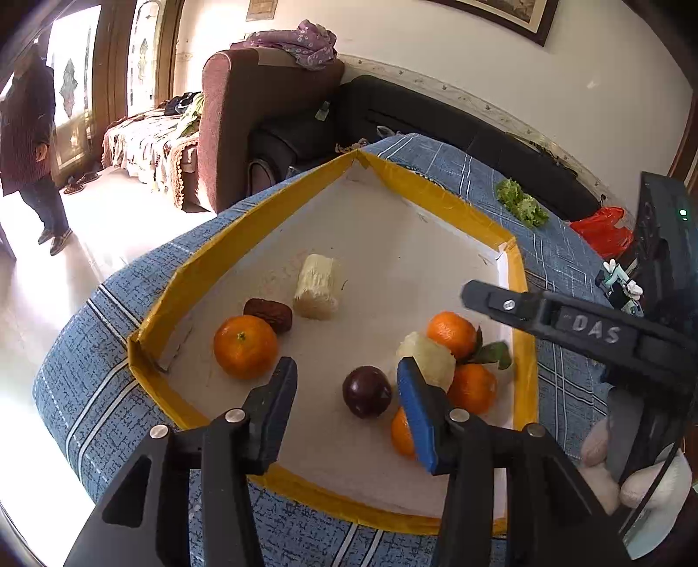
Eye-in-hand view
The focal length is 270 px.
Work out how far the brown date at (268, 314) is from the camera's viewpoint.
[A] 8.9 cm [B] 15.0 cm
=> B
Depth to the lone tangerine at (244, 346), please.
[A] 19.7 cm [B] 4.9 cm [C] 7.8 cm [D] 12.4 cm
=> D
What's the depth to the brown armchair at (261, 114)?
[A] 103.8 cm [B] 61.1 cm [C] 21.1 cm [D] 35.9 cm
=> A
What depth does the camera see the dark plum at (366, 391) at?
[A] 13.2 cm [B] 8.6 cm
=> A
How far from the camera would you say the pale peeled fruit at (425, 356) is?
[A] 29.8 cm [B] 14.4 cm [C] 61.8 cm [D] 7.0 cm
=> B
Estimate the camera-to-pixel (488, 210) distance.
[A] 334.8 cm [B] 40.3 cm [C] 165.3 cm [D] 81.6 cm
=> B
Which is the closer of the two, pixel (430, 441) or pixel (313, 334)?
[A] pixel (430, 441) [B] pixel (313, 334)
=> A
